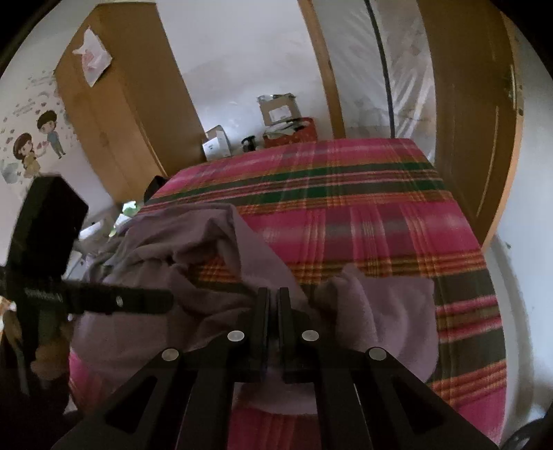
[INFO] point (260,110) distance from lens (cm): 126
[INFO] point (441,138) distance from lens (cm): 109
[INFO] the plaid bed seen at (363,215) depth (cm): 28
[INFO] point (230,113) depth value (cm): 132
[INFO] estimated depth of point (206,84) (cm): 118
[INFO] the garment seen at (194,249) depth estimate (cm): 29
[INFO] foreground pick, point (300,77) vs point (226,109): point (300,77)
